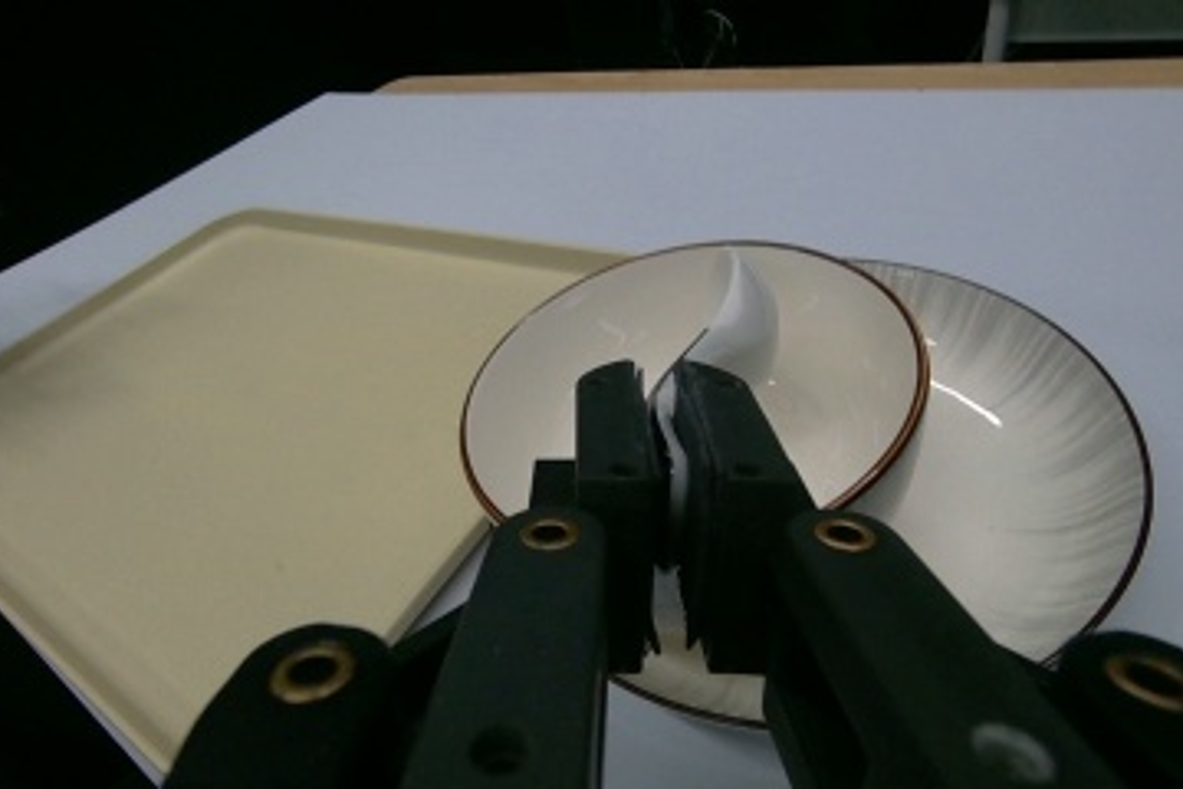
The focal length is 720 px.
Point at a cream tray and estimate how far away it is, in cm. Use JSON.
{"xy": [195, 409], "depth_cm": 35.2}
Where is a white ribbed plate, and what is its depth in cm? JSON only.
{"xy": [1033, 445], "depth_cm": 20.9}
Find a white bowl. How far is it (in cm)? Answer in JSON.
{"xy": [816, 353], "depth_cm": 20.0}
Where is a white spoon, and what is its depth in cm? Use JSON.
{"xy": [744, 310], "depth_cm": 15.5}
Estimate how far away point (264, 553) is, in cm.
26.8
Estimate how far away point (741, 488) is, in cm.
7.7
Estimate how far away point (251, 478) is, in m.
0.304
